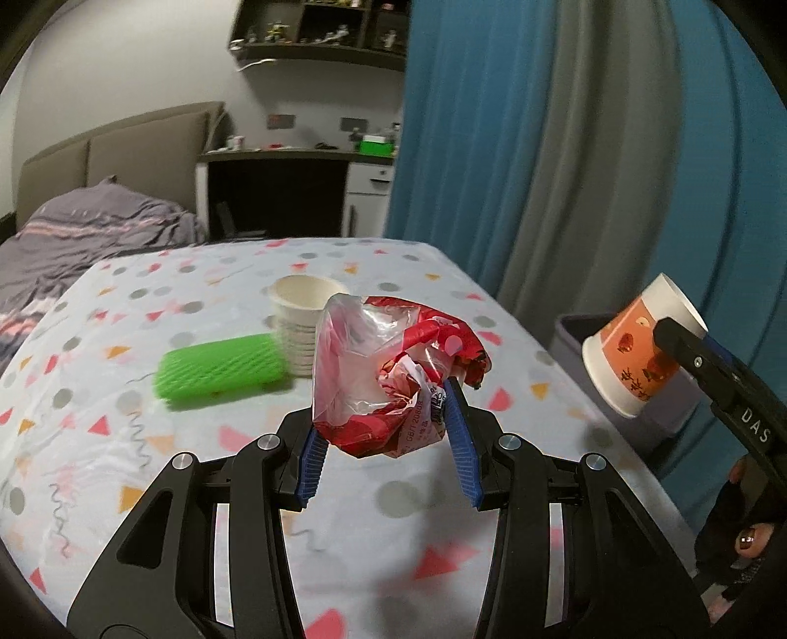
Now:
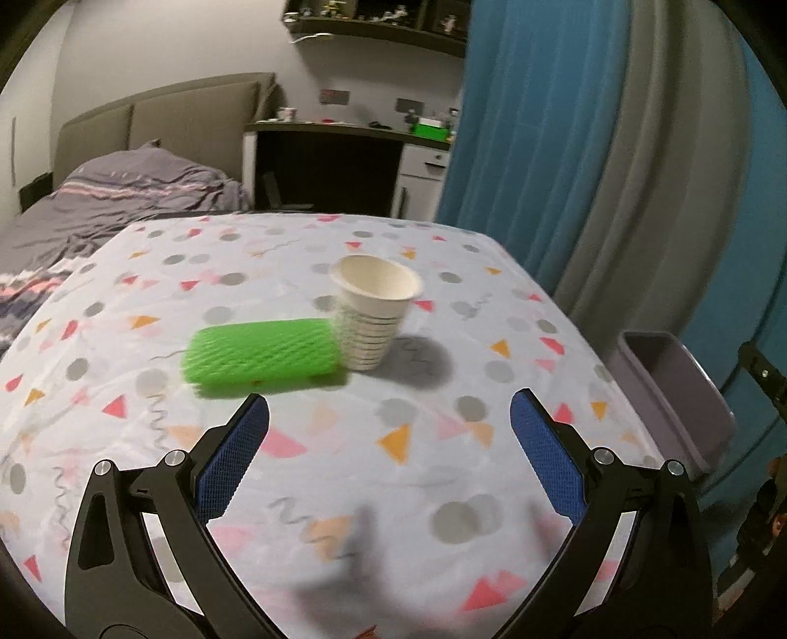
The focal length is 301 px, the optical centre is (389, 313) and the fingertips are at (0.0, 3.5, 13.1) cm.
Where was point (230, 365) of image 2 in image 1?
[193, 379]
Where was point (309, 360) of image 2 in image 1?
[258, 369]
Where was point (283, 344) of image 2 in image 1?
[236, 358]
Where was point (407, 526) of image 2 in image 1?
[354, 504]
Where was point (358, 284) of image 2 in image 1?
[293, 300]
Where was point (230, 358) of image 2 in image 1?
[193, 373]
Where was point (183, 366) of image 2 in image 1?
[154, 384]
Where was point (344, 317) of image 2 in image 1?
[283, 329]
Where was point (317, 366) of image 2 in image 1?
[266, 374]
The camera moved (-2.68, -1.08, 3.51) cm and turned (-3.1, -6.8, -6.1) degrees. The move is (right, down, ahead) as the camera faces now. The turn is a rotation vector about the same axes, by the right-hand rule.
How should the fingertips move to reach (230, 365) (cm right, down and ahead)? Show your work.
Match in image 1: (193, 379)
Lens distortion: too large to triangulate
Estimated depth ≈ 19.8 cm
Right of the camera ≈ -11.7 cm
Down from the camera ≈ 3.8 cm
From the fingertips = (right, down, depth) - fingertips = (-11.7, 3.8, 19.8) - (0.0, 3.5, 13.1) = (-11.7, 0.3, 6.7) cm
If I closed now, would that point be between the fingertips? no
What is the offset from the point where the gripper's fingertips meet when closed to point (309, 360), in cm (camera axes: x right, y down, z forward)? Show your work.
Match in image 1: (258, 369)
Lens distortion: too large to triangulate
Estimated depth ≈ 22.0 cm
Right of the camera ≈ -6.0 cm
Down from the camera ≈ 3.5 cm
From the fingertips = (right, down, depth) - fingertips = (-6.0, 3.5, 22.0) - (0.0, 3.5, 13.1) = (-6.0, 0.0, 8.9) cm
If I closed now, would that point be between the fingertips? no
